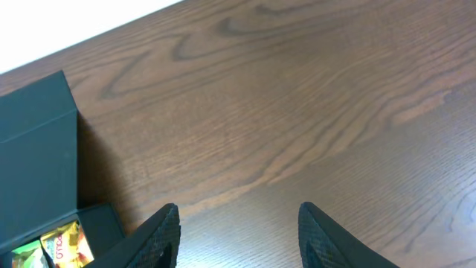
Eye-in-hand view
| the green snack packet located at (25, 252) forward offset from fingertips along the approach axis (mm) | 165 |
| alignment offset from the gripper's centerline to the green snack packet located at (25, 252) (mm; use signs: + is right and up) | (-299, -225) |
